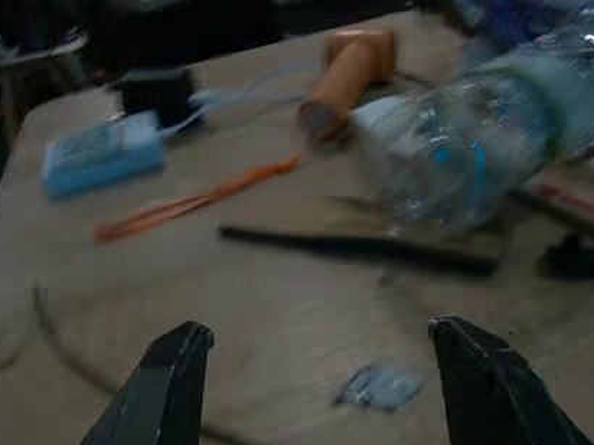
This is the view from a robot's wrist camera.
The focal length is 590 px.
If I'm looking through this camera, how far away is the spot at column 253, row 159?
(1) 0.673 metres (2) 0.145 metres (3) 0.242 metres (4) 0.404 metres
4

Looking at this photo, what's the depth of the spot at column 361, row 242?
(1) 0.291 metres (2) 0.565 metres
1

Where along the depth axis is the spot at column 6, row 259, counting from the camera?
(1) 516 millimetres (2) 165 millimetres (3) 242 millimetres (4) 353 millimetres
4

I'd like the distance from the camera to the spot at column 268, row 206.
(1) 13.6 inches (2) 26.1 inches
1

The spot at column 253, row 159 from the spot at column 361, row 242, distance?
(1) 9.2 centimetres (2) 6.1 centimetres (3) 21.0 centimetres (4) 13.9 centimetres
4

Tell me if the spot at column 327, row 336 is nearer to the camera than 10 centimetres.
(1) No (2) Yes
1

